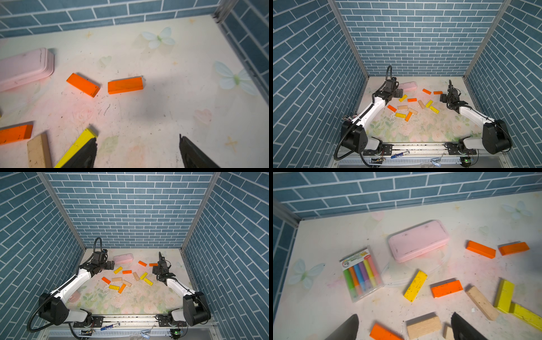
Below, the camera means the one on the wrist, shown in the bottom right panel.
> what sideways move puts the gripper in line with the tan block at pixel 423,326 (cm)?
From here, 5.0 cm to the right.
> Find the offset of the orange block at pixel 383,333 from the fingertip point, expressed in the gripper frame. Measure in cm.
5.3 cm to the left, 17.4 cm down and 7.6 cm forward to get there.
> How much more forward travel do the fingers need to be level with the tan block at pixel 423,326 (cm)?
Still 8.5 cm.
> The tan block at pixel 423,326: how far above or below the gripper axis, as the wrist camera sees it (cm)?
A correction of 16.4 cm down.
